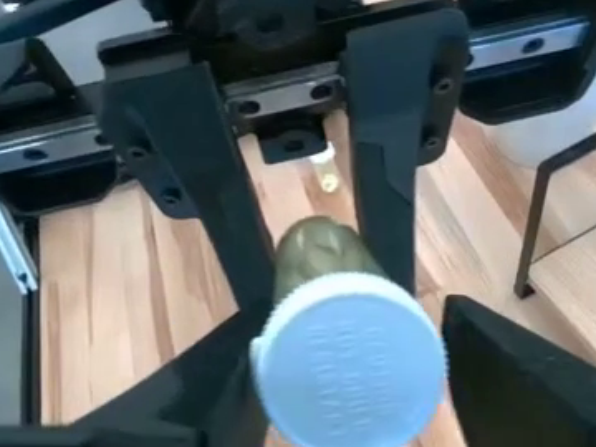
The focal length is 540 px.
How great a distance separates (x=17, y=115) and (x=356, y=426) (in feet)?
0.41

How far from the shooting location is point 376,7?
0.14 m

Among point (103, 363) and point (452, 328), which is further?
point (103, 363)

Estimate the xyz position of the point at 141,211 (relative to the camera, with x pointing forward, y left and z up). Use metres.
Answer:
(0.647, 0.186, 0.015)

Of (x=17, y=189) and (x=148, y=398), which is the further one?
(x=17, y=189)

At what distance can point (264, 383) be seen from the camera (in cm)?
7.6

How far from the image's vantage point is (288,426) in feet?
0.25

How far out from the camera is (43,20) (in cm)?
80.4

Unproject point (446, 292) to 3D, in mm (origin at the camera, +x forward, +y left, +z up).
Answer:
(499, -139, -64)

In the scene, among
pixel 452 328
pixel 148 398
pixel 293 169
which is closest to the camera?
pixel 148 398

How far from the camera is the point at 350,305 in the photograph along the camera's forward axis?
0.07 metres

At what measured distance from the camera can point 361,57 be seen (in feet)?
0.41

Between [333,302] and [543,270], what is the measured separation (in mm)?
420

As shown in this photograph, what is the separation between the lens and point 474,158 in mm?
579

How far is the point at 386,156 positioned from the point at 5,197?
114mm

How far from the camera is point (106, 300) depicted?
1.919 feet

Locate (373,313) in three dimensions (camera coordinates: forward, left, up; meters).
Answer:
(0.073, -0.010, -0.012)

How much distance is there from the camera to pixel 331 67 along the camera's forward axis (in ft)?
0.50

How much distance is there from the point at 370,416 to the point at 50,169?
138mm

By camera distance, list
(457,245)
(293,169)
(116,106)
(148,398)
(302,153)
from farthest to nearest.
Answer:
(293,169), (457,245), (302,153), (116,106), (148,398)

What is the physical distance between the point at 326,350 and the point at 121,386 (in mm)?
500

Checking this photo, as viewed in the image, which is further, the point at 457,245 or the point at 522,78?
the point at 457,245
